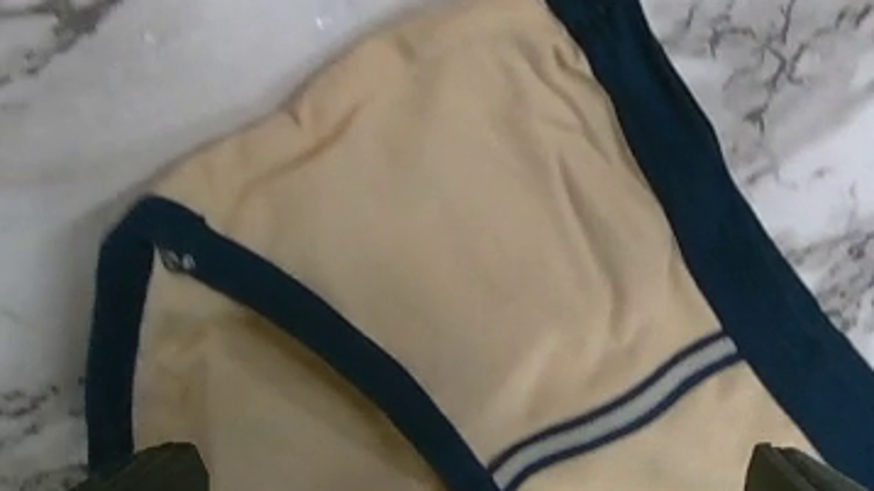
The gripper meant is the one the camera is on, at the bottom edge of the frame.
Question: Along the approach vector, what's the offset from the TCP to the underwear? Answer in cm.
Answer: 4.1

